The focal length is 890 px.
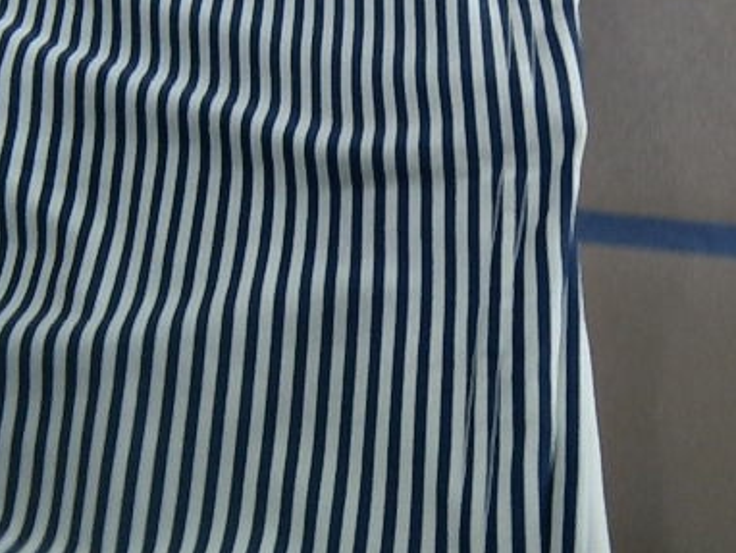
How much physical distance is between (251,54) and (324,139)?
38 millimetres

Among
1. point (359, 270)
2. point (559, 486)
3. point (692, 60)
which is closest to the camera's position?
point (559, 486)

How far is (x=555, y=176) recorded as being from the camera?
9.23 inches

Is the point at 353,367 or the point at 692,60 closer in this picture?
the point at 353,367

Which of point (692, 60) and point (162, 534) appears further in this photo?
point (692, 60)

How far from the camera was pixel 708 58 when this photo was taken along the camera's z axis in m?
0.256

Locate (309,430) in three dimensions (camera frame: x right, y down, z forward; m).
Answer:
(-0.015, 0.038, 0.223)

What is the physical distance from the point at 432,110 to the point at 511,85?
2.3cm

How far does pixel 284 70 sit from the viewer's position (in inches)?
10.27

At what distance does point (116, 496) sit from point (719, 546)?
0.476 ft

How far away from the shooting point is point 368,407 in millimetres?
222

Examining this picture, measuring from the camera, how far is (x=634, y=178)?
245 millimetres

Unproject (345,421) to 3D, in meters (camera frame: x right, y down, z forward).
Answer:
(-0.005, 0.036, 0.222)

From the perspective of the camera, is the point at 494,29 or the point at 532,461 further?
the point at 494,29

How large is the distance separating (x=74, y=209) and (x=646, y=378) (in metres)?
0.161

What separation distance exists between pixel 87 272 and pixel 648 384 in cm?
15.0

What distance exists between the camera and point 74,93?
261mm

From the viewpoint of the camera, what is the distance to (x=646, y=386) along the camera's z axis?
0.225 m

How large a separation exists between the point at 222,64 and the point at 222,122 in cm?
2.1

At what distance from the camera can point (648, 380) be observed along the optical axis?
0.225 m

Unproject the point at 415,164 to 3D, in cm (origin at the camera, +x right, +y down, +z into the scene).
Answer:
(1.3, -3.0, 24.1)

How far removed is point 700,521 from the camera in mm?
213

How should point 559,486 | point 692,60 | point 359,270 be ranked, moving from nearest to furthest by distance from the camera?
1. point 559,486
2. point 359,270
3. point 692,60
